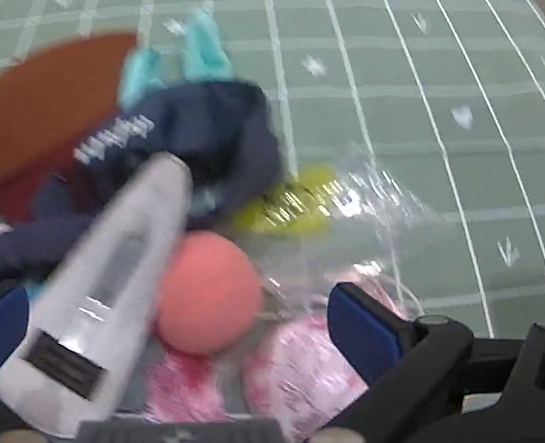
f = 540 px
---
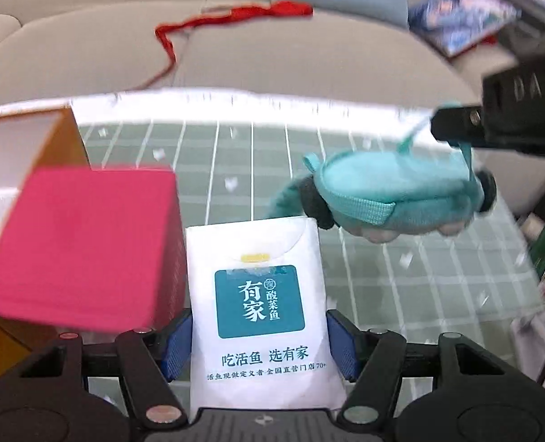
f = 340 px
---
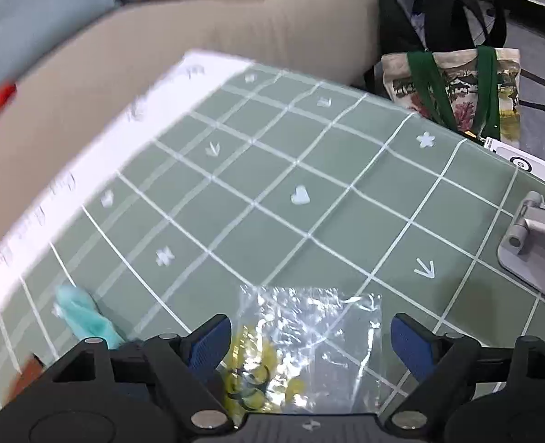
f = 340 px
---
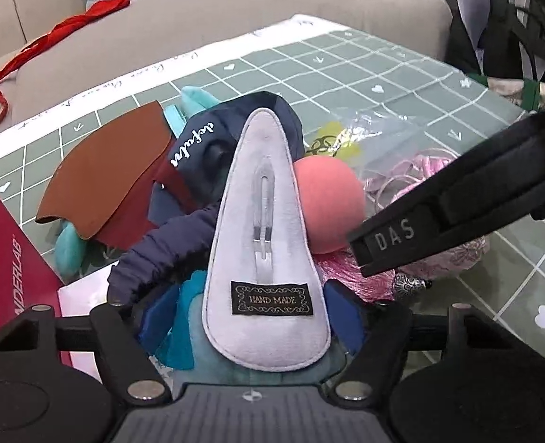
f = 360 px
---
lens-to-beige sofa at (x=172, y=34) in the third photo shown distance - 482 millimeters
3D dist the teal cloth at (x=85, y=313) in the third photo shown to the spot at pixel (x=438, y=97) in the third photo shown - 698 millimeters
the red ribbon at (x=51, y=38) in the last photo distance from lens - 541 millimeters
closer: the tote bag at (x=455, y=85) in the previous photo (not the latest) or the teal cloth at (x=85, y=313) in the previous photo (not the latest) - the teal cloth
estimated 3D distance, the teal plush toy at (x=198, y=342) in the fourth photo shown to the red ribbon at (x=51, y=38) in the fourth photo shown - 720 millimeters
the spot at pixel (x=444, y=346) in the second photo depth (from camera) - 79 millimeters
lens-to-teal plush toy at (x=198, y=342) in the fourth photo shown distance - 125 millimeters
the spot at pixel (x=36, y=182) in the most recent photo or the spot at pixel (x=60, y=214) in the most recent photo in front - the spot at pixel (x=60, y=214) in the most recent photo
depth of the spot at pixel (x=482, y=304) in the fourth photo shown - 164 millimeters
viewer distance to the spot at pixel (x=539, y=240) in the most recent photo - 185 millimeters
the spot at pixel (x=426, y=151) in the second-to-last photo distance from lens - 227 millimeters
